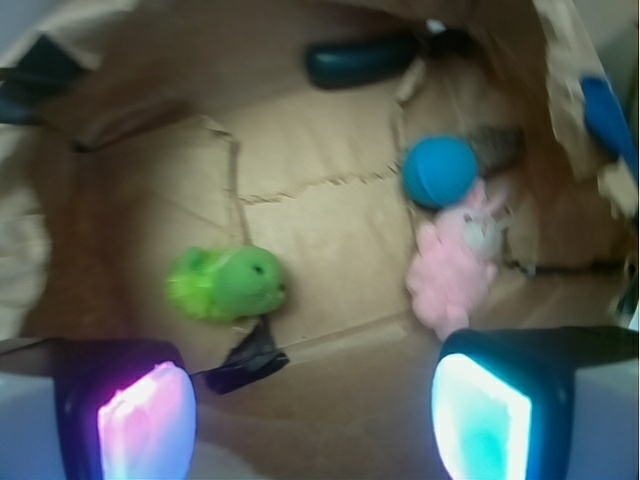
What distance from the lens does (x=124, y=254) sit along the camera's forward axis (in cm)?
20.2

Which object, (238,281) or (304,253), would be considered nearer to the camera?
(238,281)

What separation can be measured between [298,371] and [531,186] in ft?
0.585

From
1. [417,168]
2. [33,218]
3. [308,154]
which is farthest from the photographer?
[308,154]

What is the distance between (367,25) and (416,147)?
87 mm

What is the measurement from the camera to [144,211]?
205mm

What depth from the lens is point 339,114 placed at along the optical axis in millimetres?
213

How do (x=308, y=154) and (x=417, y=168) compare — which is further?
(x=308, y=154)

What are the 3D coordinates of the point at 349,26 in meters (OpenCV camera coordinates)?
(0.028, -0.135, 0.197)

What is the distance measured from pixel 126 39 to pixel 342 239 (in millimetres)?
153

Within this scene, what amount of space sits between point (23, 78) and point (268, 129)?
0.131 meters

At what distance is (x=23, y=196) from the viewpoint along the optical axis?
11.6 cm

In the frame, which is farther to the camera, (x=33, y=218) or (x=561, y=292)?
(x=561, y=292)

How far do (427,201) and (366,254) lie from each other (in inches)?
1.89

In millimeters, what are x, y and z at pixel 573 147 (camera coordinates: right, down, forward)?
(107, -39, 123)

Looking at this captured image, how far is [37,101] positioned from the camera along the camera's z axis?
0.108 m

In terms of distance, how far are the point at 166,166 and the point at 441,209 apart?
175 millimetres

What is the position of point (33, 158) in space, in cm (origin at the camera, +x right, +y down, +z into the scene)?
(-10.4, -3.3, 11.9)

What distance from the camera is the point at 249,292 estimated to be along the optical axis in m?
0.150

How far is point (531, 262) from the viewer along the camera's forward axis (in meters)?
0.184

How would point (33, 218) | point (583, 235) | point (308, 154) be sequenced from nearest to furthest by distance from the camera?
point (33, 218) → point (583, 235) → point (308, 154)

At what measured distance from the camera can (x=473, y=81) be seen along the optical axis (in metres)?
0.204

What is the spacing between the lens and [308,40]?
0.658 feet
